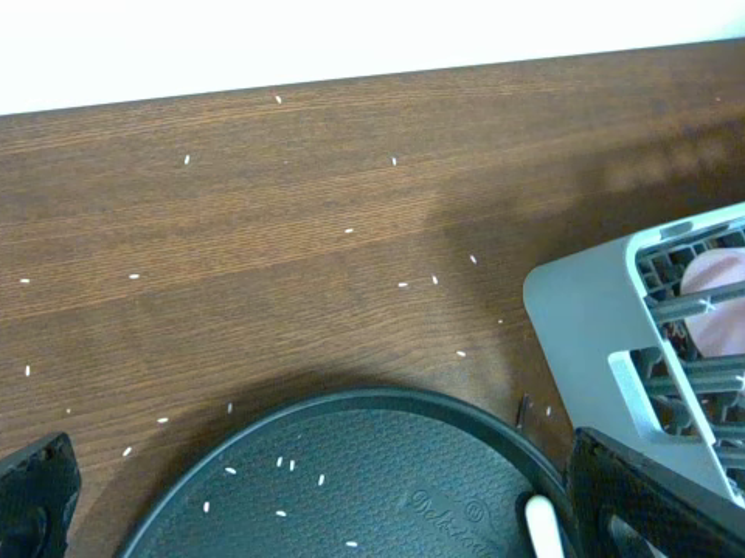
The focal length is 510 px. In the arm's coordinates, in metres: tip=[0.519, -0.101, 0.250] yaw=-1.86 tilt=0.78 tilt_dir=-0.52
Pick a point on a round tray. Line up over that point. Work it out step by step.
Round tray: pixel (374, 471)
Where the gripper would land: (239, 442)
Gap right in the picture ≈ 0.094 m
Gap up in the picture ≈ -0.019 m
Picture right, in the arm's axes = (cos(yaw), sin(yaw)) = (cos(-1.86), sin(-1.86)) = (-0.285, -0.958)
Picture up, in the arm's axes = (-sin(yaw), cos(yaw)) = (0.958, -0.285)
Move = gap right * picture right + gap up * picture up = 0.094 * (-0.285, -0.958) + (-0.019) * (0.958, -0.285) = (-0.045, -0.085) m
Target = tip + move = (0.519, -0.101) + (-0.045, -0.085) = (0.474, -0.186) m
Length of the move = sqrt((-0.045)^2 + (-0.085)^2) = 0.096 m
Already lined up (within 0.02 m)? 0.096 >= 0.02, so no
